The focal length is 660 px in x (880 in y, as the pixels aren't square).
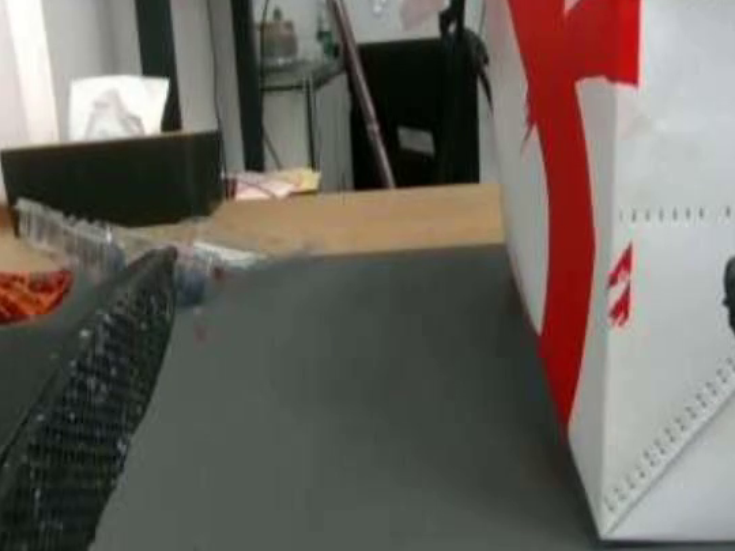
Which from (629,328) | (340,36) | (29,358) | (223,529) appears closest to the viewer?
(29,358)

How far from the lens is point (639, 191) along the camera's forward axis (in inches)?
8.59

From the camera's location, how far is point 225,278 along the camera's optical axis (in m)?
0.577

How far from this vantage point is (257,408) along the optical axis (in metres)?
0.375

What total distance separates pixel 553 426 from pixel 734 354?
0.359 feet

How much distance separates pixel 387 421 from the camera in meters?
0.347

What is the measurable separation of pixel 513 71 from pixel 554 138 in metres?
0.058

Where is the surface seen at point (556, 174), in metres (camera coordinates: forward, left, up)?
(0.270, -0.079, 0.032)

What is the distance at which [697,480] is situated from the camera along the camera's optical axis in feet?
0.770

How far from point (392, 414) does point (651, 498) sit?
0.478 feet

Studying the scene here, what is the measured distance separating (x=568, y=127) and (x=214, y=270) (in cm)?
37.8

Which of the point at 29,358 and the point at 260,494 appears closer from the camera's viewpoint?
the point at 29,358

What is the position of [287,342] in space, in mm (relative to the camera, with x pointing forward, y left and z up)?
(450, 53, -33)

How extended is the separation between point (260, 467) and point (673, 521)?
0.603ft

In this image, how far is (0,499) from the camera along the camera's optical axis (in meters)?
0.076

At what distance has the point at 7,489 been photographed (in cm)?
7.7

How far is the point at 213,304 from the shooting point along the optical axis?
0.527 meters

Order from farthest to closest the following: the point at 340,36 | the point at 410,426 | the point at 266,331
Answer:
the point at 340,36
the point at 266,331
the point at 410,426

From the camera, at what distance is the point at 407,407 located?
1.169 feet

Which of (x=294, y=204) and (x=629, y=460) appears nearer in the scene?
(x=629, y=460)

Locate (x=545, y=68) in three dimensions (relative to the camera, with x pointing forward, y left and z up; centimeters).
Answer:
(27.2, -7.6, 6.6)

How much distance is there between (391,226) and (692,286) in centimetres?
47.3

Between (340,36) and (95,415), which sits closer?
(95,415)
